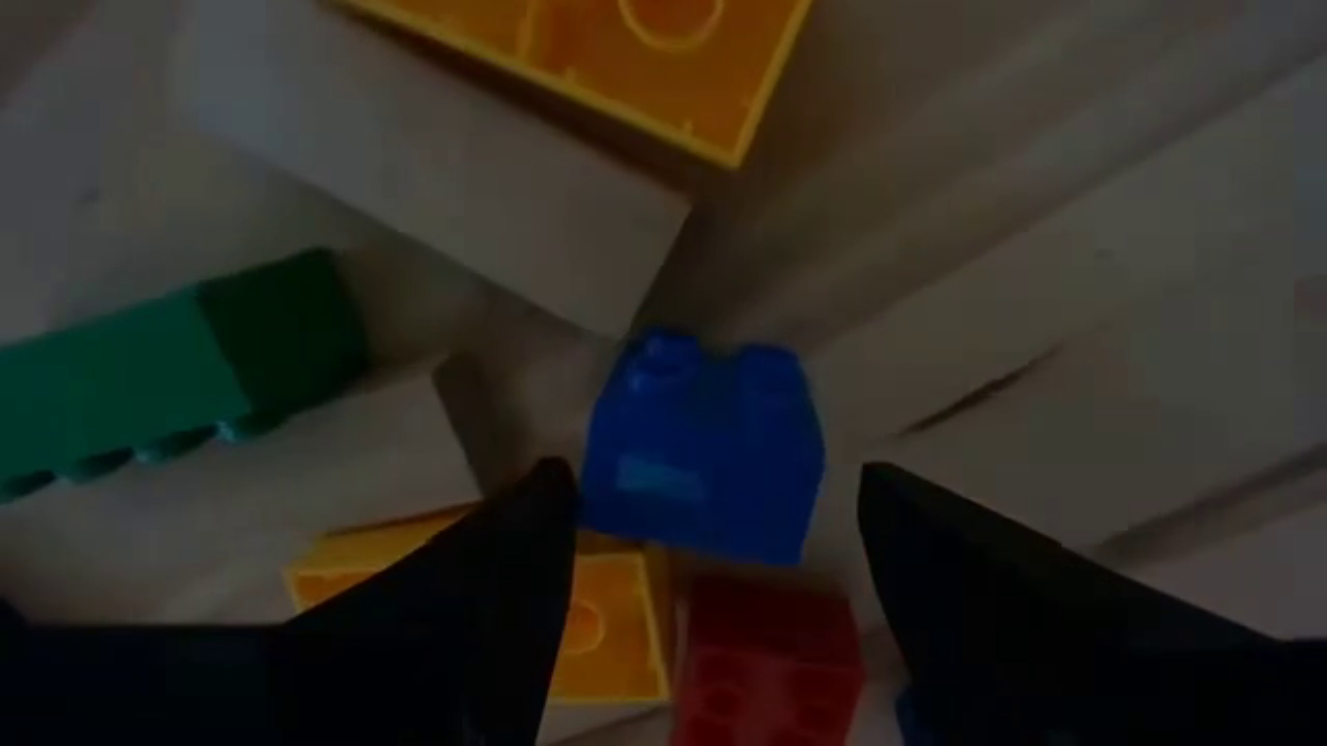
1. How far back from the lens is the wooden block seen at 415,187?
9.8 cm
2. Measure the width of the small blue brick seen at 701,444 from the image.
3.2 cm
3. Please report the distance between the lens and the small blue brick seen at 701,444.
8.8 cm
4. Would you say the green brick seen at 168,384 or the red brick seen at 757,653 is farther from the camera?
the red brick
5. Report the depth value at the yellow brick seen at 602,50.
8.3 cm
